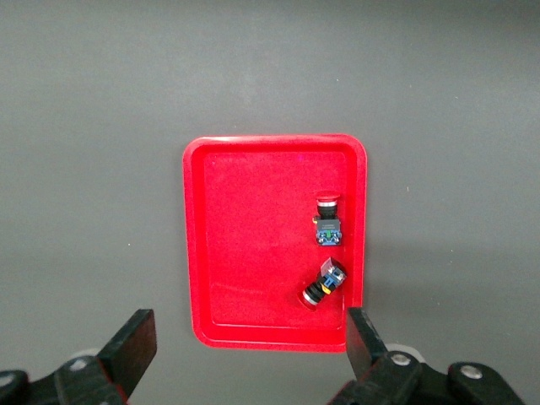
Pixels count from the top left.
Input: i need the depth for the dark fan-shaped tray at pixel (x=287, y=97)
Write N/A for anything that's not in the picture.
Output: N/A
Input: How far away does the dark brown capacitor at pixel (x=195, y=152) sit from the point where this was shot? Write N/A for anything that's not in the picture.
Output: N/A
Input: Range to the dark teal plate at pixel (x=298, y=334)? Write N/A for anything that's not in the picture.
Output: N/A
Input: Length of the straight line joining the spot at pixel (x=126, y=155) and the spot at pixel (x=238, y=290)?
Output: About 0.280 metres.
Input: How far does the camera sit from the red tray at pixel (x=252, y=245)? Write N/A for anything that's not in the picture.
Output: About 0.519 metres.
